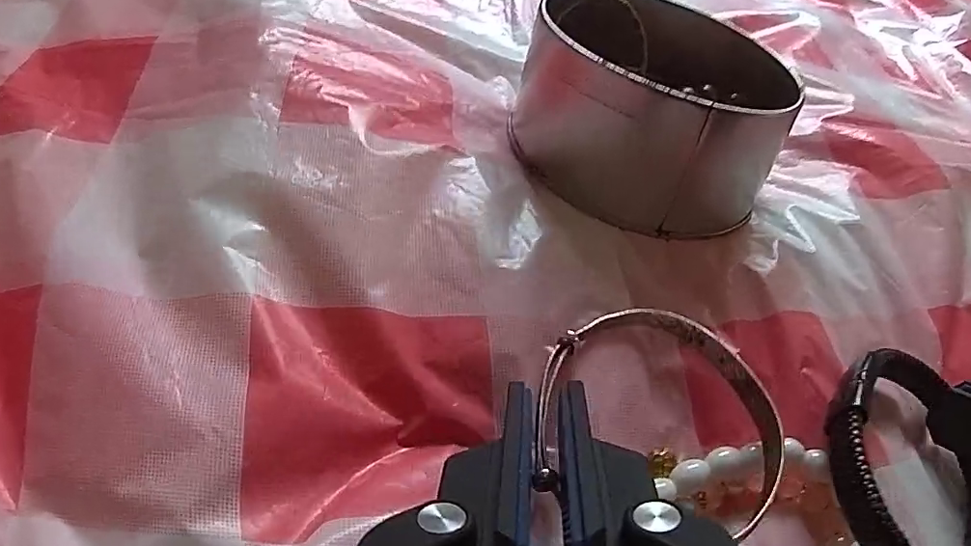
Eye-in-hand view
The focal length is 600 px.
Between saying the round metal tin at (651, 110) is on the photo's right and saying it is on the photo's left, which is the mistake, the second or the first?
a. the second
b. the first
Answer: a
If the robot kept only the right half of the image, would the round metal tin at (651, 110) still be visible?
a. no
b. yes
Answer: b
